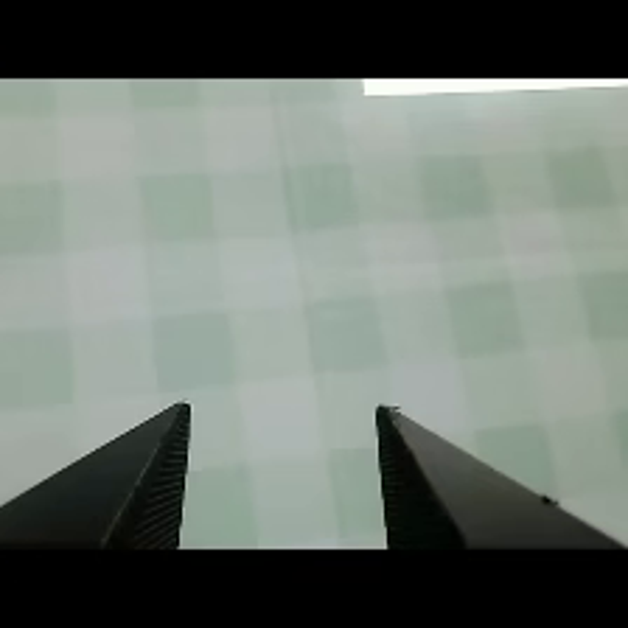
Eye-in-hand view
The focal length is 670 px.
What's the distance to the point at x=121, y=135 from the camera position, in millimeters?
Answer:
359 mm
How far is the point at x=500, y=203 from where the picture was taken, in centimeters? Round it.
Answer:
38 cm
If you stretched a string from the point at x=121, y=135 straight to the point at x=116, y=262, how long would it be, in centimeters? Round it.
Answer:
7 cm
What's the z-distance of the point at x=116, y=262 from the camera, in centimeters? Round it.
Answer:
34 cm
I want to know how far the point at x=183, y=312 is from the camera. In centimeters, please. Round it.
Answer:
34 cm
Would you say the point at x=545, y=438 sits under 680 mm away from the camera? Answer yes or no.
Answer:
Yes
